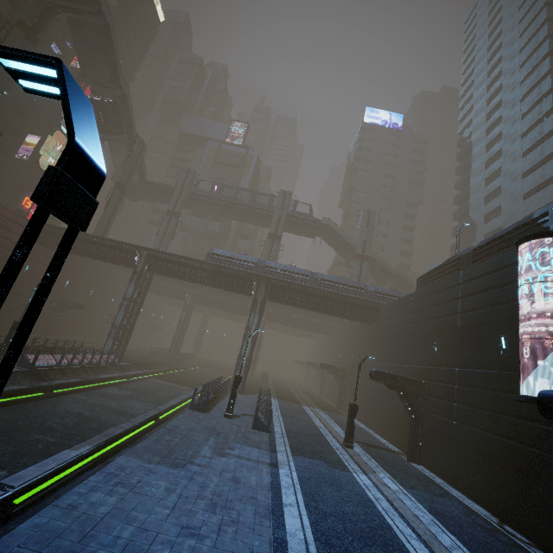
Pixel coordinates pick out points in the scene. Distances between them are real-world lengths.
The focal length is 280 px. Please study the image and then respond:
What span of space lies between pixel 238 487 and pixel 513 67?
5904 centimetres

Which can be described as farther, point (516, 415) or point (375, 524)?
point (516, 415)

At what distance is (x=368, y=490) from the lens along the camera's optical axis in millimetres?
11102

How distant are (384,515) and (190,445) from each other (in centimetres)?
750

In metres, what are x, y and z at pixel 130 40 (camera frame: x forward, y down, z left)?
(52.69, -45.03, 27.74)

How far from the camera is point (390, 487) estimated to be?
39.5 ft

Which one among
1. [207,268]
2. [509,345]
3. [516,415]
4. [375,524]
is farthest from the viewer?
[207,268]

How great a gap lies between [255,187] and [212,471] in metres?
66.2

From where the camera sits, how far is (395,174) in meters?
64.6

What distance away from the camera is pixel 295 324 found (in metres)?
49.2

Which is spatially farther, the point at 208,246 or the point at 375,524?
the point at 208,246

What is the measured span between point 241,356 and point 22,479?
70.5 ft

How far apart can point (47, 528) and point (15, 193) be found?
48.4m

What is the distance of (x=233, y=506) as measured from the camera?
301 inches

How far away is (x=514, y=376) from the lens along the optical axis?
475 inches

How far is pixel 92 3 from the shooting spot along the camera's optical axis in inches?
1184

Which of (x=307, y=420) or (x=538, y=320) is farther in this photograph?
(x=307, y=420)

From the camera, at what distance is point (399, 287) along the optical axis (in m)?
46.1

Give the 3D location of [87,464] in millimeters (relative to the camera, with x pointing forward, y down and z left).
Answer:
(9711, 6600, 6631)

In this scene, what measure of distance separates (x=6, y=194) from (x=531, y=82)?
70.5 meters

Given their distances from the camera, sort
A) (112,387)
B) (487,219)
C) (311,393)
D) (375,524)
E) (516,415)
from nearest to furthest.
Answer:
(375,524)
(516,415)
(112,387)
(487,219)
(311,393)

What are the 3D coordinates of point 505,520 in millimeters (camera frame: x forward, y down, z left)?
(11430, 10090, -9447)

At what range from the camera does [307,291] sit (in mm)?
29766
